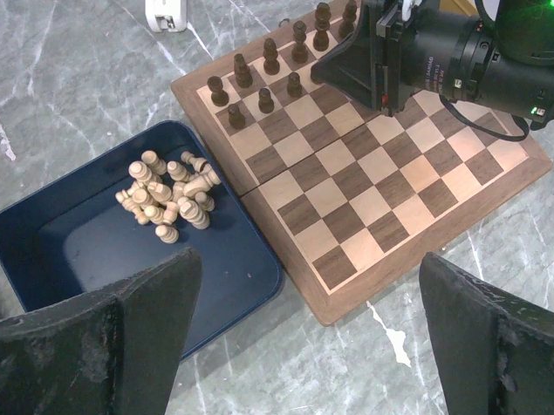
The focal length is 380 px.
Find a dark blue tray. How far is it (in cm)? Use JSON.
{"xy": [71, 243], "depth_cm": 35.7}
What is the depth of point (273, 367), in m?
0.344
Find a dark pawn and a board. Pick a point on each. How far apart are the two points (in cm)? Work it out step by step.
Dark pawn: pixel (221, 98), depth ≈ 37.1 cm
Board: pixel (362, 185), depth ≈ 36.7 cm
Gap in the image plane ≈ 16.3 cm
Depth gap = 37.1 − 36.7 = 0.4 cm
Total distance = √(gap in the image plane² + depth gap²) = √(16.3² + 0.4²) = 16.3 cm
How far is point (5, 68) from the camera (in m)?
0.399
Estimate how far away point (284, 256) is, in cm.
34.5
